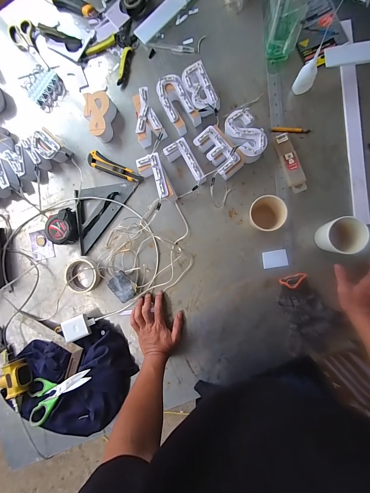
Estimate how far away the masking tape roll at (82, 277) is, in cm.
61.7
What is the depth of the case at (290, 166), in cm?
54.6
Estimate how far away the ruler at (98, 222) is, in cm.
61.8
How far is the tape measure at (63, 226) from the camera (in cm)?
62.4
